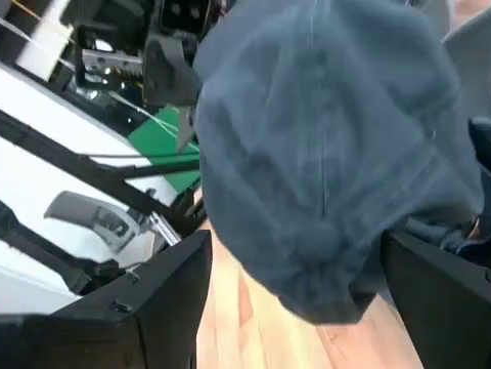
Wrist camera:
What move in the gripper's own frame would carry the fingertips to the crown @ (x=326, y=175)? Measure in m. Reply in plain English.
Estimate: 0.008 meters to the right, 0.019 meters up and 0.011 meters forward.
